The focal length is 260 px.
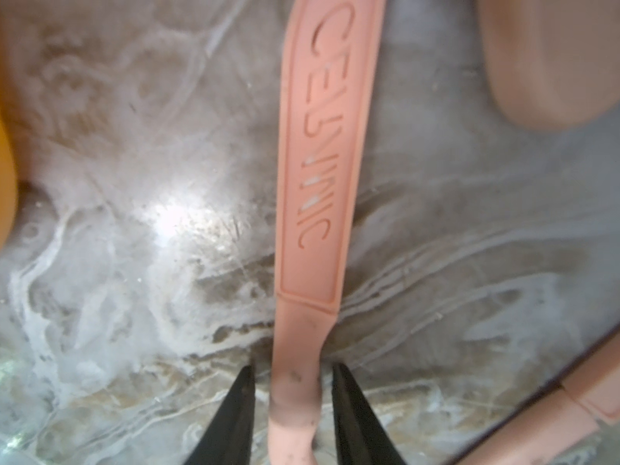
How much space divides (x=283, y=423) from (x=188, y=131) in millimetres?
89

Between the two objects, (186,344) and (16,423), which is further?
(16,423)

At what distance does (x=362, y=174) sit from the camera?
6.8 centimetres

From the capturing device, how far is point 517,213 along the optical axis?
71 millimetres

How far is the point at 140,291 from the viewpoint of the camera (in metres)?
0.084

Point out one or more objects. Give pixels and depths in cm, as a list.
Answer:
- lettered pink knife (315, 162): 6.1 cm

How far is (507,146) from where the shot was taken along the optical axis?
0.212 feet

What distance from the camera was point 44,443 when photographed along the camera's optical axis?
12.0 centimetres

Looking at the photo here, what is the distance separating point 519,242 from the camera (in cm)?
7.5

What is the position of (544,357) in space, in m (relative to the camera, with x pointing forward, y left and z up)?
(0.091, -0.077, -0.038)

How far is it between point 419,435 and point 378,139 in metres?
0.111

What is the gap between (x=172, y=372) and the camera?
0.098 m

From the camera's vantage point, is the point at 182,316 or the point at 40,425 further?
the point at 40,425

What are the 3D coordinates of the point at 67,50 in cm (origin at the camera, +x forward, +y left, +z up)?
(5.7, 5.6, 3.9)

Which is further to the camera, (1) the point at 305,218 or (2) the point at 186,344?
(2) the point at 186,344

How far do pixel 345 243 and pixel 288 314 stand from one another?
26 millimetres

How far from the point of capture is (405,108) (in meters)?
0.062

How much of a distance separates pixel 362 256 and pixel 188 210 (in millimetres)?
51
